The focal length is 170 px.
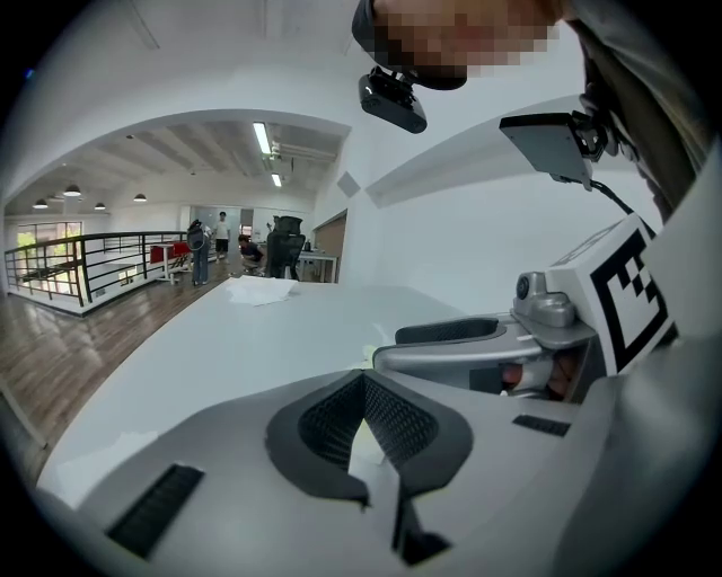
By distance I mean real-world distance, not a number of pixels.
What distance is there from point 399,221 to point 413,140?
0.552 m

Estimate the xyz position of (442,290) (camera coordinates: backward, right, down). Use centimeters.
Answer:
(-82.1, 42.4, 1.3)

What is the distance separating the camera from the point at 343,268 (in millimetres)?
1859

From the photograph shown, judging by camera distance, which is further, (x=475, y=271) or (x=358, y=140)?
(x=358, y=140)

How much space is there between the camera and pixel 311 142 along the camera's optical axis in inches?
110.97

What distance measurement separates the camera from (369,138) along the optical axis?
4.311ft

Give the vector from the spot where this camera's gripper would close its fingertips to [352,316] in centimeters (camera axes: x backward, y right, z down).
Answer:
(-42.0, -3.2, 3.6)

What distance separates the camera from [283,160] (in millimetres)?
3228

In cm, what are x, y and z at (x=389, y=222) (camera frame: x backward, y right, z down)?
(-133.6, 24.4, -53.8)

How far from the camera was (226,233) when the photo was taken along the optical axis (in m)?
4.178

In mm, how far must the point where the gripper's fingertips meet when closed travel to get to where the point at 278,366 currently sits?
239

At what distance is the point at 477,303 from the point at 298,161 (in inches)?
204.34

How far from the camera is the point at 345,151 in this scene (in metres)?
1.452

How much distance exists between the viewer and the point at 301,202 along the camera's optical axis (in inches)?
191.74

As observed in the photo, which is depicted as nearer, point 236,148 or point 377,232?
point 377,232

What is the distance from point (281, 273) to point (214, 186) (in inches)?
191.10

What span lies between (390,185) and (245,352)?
142.0 cm

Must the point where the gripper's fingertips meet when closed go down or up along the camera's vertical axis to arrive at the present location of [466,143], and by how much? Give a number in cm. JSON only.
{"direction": "up", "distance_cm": 68.0}

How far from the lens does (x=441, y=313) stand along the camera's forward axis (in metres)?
0.640

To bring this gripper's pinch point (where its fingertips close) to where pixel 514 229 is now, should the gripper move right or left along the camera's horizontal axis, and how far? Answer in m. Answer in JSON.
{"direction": "right", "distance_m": 0.560}

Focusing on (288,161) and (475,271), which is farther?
(288,161)

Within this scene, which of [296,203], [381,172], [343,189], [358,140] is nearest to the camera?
[381,172]

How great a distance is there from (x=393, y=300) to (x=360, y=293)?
0.502 feet

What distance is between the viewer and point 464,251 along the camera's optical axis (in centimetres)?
70.3

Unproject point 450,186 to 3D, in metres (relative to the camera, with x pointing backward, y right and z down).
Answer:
(-0.746, 0.470, -0.527)

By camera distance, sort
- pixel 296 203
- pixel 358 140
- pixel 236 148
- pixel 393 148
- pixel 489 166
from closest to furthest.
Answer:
pixel 489 166, pixel 393 148, pixel 358 140, pixel 236 148, pixel 296 203

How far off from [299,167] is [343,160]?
12.522ft
